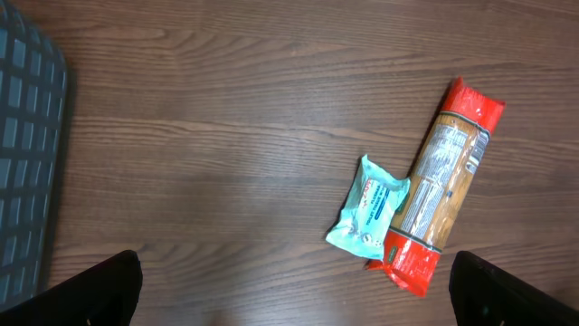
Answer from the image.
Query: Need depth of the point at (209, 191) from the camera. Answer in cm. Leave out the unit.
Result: 39.2
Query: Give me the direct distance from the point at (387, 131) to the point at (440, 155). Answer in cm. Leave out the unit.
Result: 7.8
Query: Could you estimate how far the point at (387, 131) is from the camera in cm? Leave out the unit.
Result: 42.9
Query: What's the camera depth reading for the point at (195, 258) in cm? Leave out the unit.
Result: 38.6
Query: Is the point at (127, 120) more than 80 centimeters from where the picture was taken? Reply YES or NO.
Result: NO.
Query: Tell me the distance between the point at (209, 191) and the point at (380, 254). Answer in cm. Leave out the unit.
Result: 24.3
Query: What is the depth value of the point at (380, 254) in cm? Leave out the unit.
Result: 39.1
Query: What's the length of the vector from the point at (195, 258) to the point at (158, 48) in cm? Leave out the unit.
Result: 28.4
